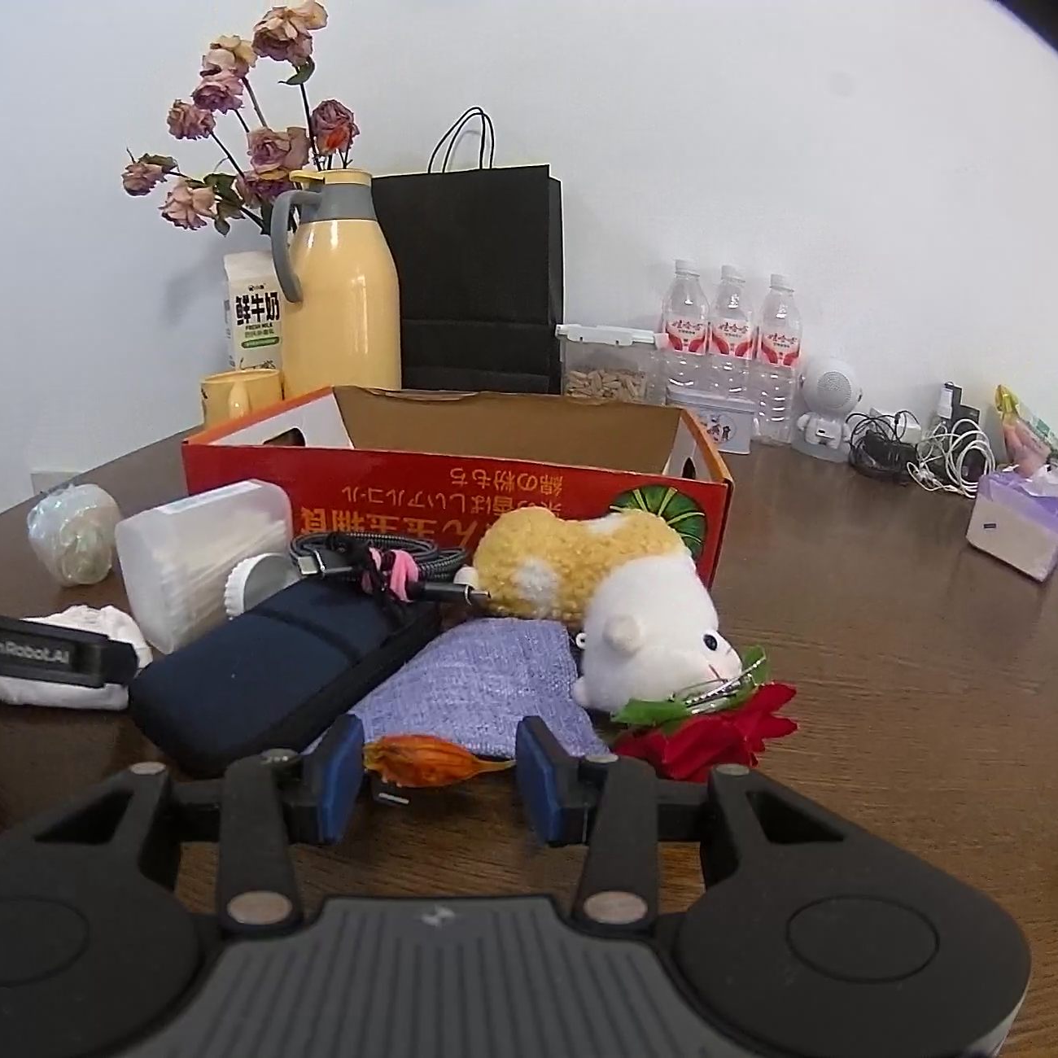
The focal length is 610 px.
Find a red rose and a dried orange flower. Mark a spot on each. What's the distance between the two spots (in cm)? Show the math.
Red rose: pixel (709, 737), depth ≈ 16.7 cm
Dried orange flower: pixel (432, 759), depth ≈ 15.5 cm
Difference across the image ≈ 8.3 cm
Depth difference = 16.7 − 15.5 = 1.2 cm
Distance = √(difference across the image² + depth difference²) = √(8.3² + 1.2²) = 8.4 cm
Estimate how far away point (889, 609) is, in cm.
30.7
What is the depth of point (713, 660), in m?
0.205
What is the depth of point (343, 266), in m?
0.579
